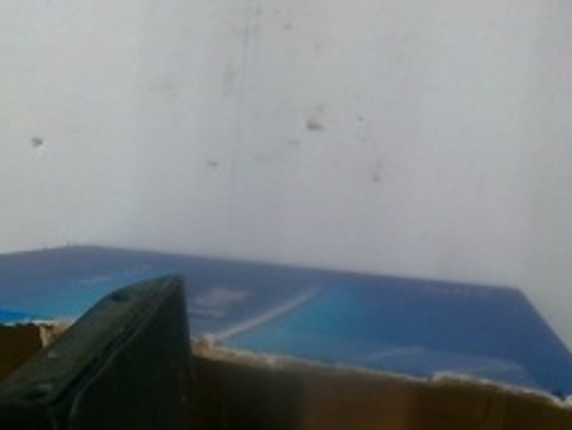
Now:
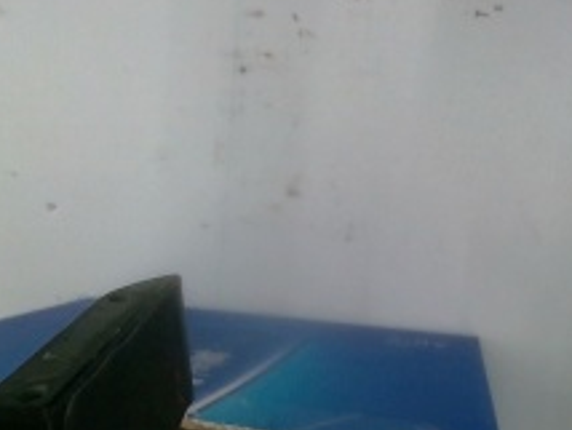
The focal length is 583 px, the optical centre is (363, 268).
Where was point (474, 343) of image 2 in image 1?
[518, 294]
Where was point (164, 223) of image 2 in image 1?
[166, 160]
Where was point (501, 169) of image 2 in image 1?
[548, 101]
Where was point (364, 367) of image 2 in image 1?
[407, 309]
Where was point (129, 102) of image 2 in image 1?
[128, 22]
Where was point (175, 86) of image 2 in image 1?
[181, 4]
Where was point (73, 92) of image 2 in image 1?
[64, 10]
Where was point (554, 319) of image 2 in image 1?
out of view
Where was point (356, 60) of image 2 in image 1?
out of view
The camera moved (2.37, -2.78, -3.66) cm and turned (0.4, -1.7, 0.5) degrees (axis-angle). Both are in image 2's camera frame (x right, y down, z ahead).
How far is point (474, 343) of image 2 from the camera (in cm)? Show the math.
Same point in image 1: (518, 294)
Lens distortion: small
With the camera's turn undone = (518, 294) rotated by (-0.4, 1.7, -0.5) degrees = (537, 297)
Disparity in x = 537 - 474 = 63 px
Pixels from centre = 537 - 363 = 174 px
Depth = (focal length × move right - pixels from centre × move ahead) / disparity = (583 × 2.37 - 174 × (-3.66)) / 63 = (1381.71 - (-636.84)) / 63 = 2018.55 / 63 = 32.0 cm
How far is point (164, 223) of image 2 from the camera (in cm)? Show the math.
Same point in image 1: (166, 160)
Lens distortion: small
With the camera's turn undone = (166, 160) rotated by (-0.4, 1.7, -0.5) degrees = (184, 167)
Disparity in y = 167 - 223 = -56 px
Pixels from centre = 167 - 268 = -101 px
Depth = (focal length × move down - pixels from centre × move ahead) / disparity = (583 × (-2.78) - (-101) × (-3.66)) / (-56) = (-1620.74 - 369.66) / (-56) = -1990.4 / (-56) = 35.5 cm
